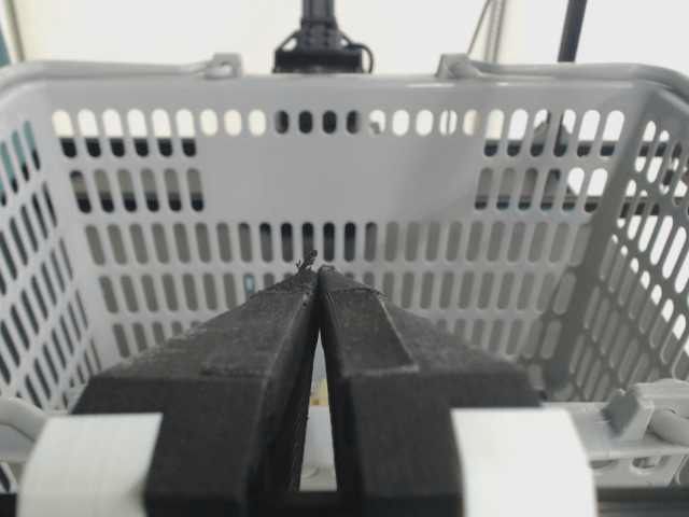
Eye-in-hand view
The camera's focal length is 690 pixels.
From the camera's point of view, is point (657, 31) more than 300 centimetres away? no
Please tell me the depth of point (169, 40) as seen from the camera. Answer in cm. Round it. 112 centimetres
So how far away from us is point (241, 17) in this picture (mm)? 1092 millimetres
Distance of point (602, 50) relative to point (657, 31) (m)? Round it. 0.09 metres
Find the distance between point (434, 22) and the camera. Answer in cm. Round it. 111 centimetres
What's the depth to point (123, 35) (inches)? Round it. 44 inches
